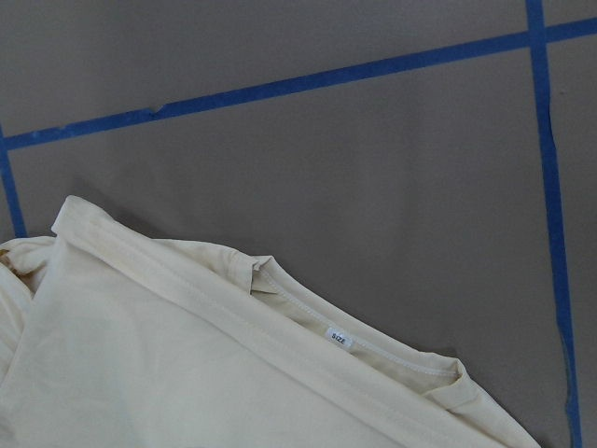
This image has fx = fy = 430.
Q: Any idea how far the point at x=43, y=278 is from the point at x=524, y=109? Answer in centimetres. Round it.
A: Approximately 37 centimetres.
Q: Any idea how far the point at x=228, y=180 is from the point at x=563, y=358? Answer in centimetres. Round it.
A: Approximately 27 centimetres.
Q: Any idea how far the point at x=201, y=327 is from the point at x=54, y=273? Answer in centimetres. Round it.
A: Approximately 12 centimetres.
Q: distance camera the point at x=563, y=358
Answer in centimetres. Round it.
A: Approximately 30 centimetres.
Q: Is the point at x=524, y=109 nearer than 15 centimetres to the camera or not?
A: No.
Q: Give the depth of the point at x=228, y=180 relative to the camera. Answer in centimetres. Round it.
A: Approximately 31 centimetres.
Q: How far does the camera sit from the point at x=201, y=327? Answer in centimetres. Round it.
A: Approximately 32 centimetres.
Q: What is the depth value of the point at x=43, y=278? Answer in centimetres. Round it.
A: Approximately 33 centimetres.
